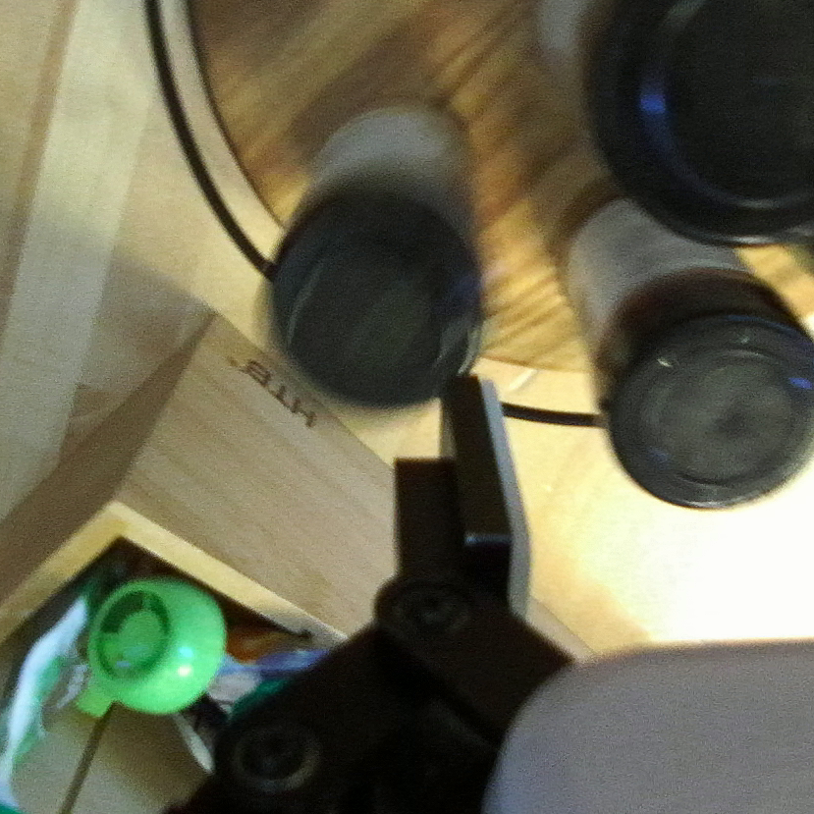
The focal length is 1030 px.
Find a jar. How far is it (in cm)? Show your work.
Pixel: (714, 372)
Opposite edges: (602, 418), (765, 285)
Size in the image = √((765 - 602)² + (418 - 285)²) = 210 px
Real size ≈ 4.2 cm
Depth = focal length × real size / size in the image = 1030 × 4.2 / 210 = 20.6 cm
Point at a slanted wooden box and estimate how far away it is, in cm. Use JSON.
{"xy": [223, 483], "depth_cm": 27.8}
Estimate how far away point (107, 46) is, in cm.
31.2
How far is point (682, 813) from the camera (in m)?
0.070
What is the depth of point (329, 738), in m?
0.098
